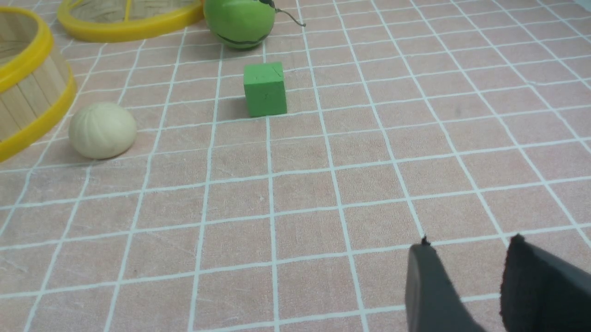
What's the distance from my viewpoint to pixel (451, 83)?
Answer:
40.1 centimeters
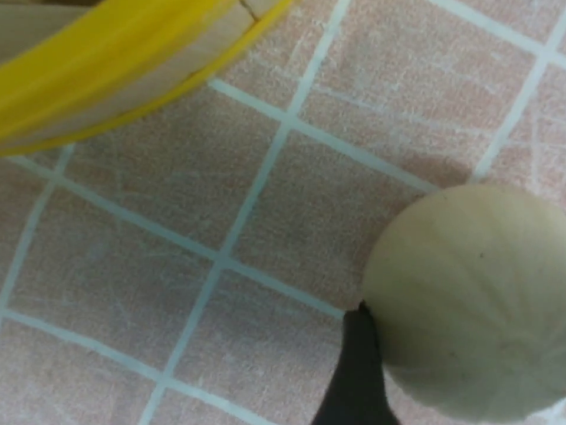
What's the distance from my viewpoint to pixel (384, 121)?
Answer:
13.8 centimeters
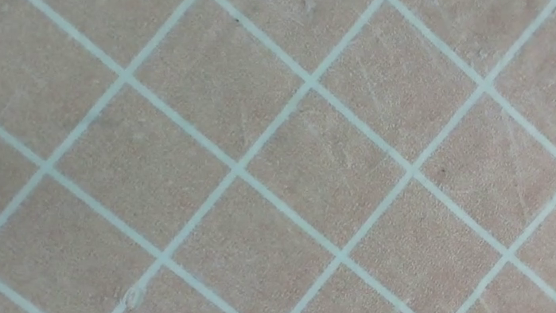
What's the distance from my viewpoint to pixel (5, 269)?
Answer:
24.0 centimeters
